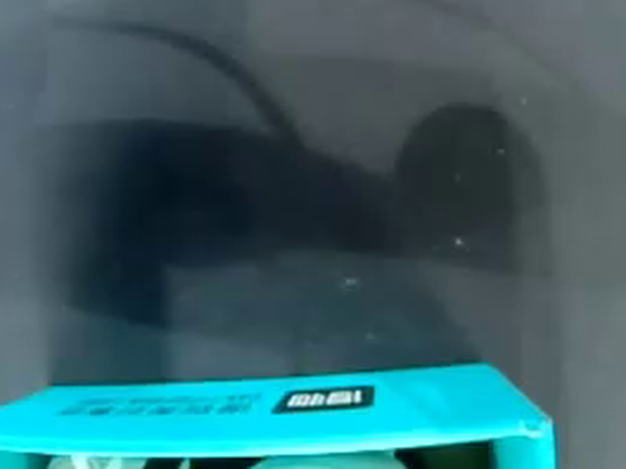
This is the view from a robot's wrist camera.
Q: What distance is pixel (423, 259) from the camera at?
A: 34.5 cm.
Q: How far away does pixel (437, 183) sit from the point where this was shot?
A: 34.7 cm.
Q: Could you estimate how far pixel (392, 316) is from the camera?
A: 34.5 cm.
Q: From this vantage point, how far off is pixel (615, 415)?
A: 31.4 cm.
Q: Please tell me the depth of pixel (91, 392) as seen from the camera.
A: 35.5 cm.
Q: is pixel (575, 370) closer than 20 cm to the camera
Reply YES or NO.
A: NO.
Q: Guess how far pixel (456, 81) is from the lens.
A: 35.1 cm.
